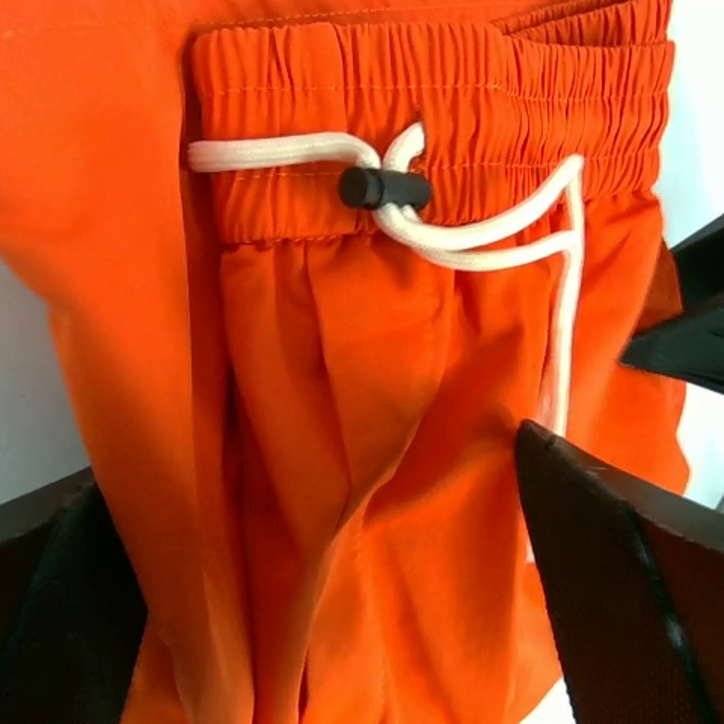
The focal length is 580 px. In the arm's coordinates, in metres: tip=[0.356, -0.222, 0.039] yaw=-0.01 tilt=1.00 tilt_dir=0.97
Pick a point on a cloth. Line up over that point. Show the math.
Cloth: pixel (303, 398)
Going straight down, the gripper lands at: (344, 431)
Offset right in the image: about -0.019 m
Offset up in the image: about 0.012 m
Image right, in the arm's axes = (cos(yaw), sin(yaw)) = (cos(-0.01), sin(-0.01)) = (1.000, -0.010)
Image up, in the arm's axes = (-sin(yaw), cos(yaw)) = (0.010, 1.000)
Move = offset right * image right + offset up * image up = -0.019 * (1.000, -0.010) + 0.012 * (0.010, 1.000) = (-0.019, 0.012) m
New position = tip + move = (0.356, -0.222) + (-0.019, 0.012) = (0.337, -0.210) m
Distance to move = sqrt((-0.019)^2 + 0.012^2) = 0.022 m
Lined up to begin with (within 0.02 m)? 0.022 >= 0.02, so no
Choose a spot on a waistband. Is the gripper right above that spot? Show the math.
Waistband: pixel (507, 104)
Going straight down, the gripper lands at: (344, 431)
Offset right in the image: about 0.042 m
Offset up in the image: about 0.084 m
Image right, in the arm's axes = (cos(yaw), sin(yaw)) = (cos(-0.01), sin(-0.01)) = (1.000, -0.010)
Image up, in the arm's axes = (-sin(yaw), cos(yaw)) = (0.010, 1.000)
Move = offset right * image right + offset up * image up = 0.042 * (1.000, -0.010) + 0.084 * (0.010, 1.000) = (0.043, 0.084) m
New position = tip + move = (0.356, -0.222) + (0.043, 0.084) = (0.399, -0.138) m
Distance to move = sqrt(0.043^2 + 0.084^2) = 0.094 m
Lined up (within 0.02 m)? 0.094 >= 0.02, so no
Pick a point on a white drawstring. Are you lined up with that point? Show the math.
White drawstring: pixel (450, 248)
Going straight down, the gripper lands at: (344, 431)
Offset right in the image: about 0.015 m
Offset up in the image: about 0.045 m
Image right, in the arm's axes = (cos(yaw), sin(yaw)) = (cos(-0.01), sin(-0.01)) = (1.000, -0.010)
Image up, in the arm's axes = (-sin(yaw), cos(yaw)) = (0.010, 1.000)
Move = offset right * image right + offset up * image up = 0.015 * (1.000, -0.010) + 0.045 * (0.010, 1.000) = (0.015, 0.045) m
New position = tip + move = (0.356, -0.222) + (0.015, 0.045) = (0.371, -0.177) m
Distance to move = sqrt(0.015^2 + 0.045^2) = 0.047 m
Lined up (within 0.02 m)? 0.047 >= 0.02, so no
